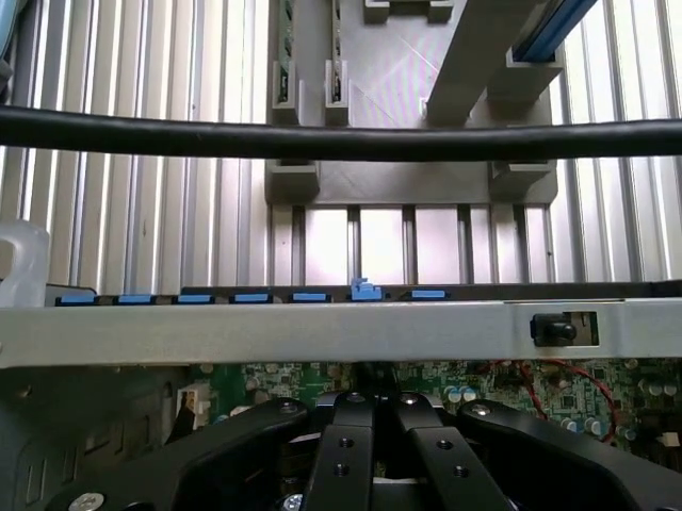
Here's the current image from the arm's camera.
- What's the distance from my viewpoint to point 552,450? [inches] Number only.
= 3.5
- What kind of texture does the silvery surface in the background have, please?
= Parallel ridges and grooves
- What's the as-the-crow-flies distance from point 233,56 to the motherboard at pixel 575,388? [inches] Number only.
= 13.2
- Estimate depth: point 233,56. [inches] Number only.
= 12.5
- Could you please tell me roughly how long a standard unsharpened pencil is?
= A standard unsharpened pencil is about 19 centimetres long.
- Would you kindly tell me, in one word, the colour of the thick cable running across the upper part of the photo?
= Black
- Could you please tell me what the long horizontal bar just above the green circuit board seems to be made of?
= It seems to be made of metal.
